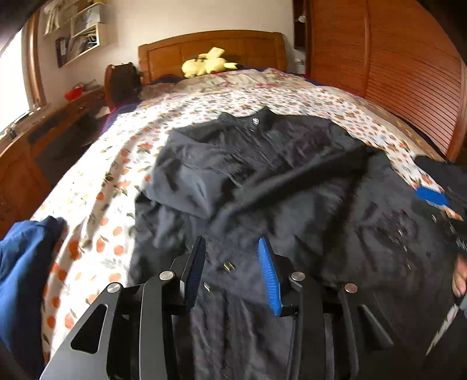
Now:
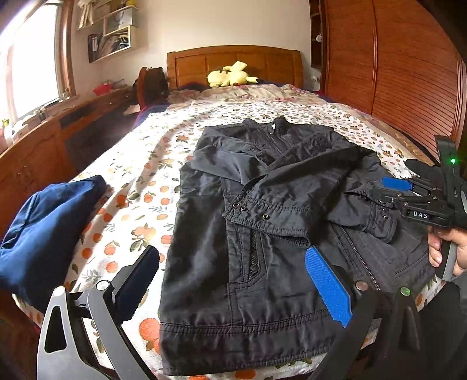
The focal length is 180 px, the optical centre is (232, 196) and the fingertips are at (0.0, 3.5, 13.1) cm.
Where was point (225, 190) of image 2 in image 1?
[189, 236]
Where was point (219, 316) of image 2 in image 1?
out of view
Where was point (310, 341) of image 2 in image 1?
out of view
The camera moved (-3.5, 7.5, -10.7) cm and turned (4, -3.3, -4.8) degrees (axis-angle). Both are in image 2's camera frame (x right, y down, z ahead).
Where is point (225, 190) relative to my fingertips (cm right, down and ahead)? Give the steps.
Same point in image 1: (189, 236)
Lens distortion: small
Corrected for the turn = (189, 236) rotated by (-4, 3.3, 4.8) degrees = (195, 245)
Shift in y = 245 - 190 = 55 px
Pixels from centre = 245 - 196 = 49 px
Depth = (focal length * move down - pixels from centre * move ahead) / shift = (180 * 7.5 - 49 * (-10.7)) / 55 = (1350 - (-524.3)) / 55 = 1874.3 / 55 = 34.1 cm
Right of the camera = (x - centre x) * depth / focal length = (225 - 232) * 34.1 / 180 = -1.3 cm
Down from the camera = (y - centre y) * depth / focal length = (190 - 196) * 34.1 / 180 = -1.1 cm
Offset = (right, down, depth) - fingertips = (-1.3, -1.1, 34.1) - (0.0, 3.5, 13.1) = (-1.3, -4.6, 21.0) cm
If I closed now, would that point be between the fingertips? no
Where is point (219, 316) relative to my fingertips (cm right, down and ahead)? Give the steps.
Same point in image 1: out of view, so can't triangulate
Depth by eye ≈ 13.8 cm
Right of the camera ≈ -1.2 cm
Down from the camera ≈ 11.0 cm
Offset = (right, down, depth) - fingertips = (-1.2, 11.0, 13.8) - (0.0, 3.5, 13.1) = (-1.2, 7.5, 0.7) cm
If I closed now, would that point be between the fingertips? no
